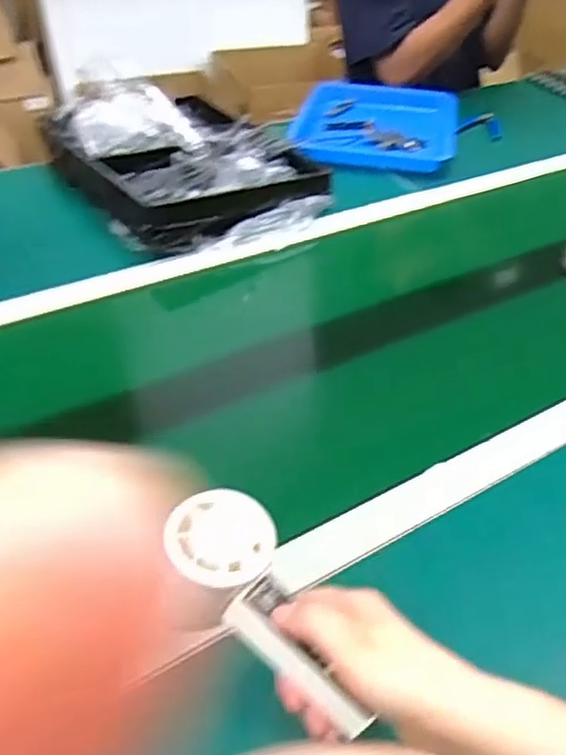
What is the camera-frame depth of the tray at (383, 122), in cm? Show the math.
Opposite edges: (289, 125), (458, 142)
Physical span across the view ≈ 29.6 cm
Span in the image = √((458 − 289)² + (142 − 125)²) = 170 px
Focal length ≈ 670 px
Depth = focal length × physical span ÷ span in the image = 670 × 29.6 ÷ 170 = 116.7 cm
